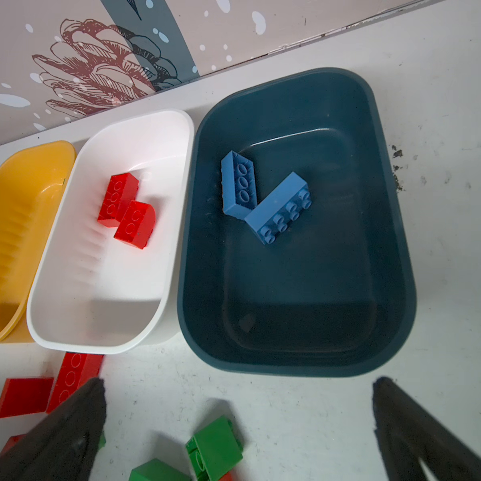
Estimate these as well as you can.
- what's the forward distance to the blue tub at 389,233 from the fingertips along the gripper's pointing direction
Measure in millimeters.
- 107 millimeters forward.
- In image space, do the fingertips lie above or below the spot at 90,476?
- In the photo, the fingertips are above the spot at 90,476.
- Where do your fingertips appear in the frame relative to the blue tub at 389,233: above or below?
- In the frame, the fingertips are below the blue tub at 389,233.
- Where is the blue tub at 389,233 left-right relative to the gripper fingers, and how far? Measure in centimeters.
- For the blue tub at 389,233: 11 centimeters right.
